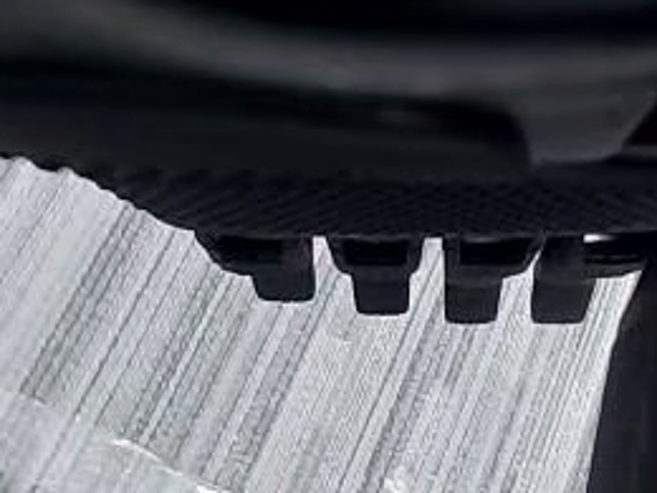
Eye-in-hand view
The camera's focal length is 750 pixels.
the point at 332,59 z-depth ... 5.0 centimeters.
estimated 3D distance, the point at 332,59 to the point at 198,324 ... 59.0 centimeters.
estimated depth of the point at 21,13 ... 5.1 centimeters.
larger camera distance the point at 195,69 or the point at 198,324 ... The point at 198,324.
the point at 433,140/the point at 413,398 farther from lens ... The point at 413,398.
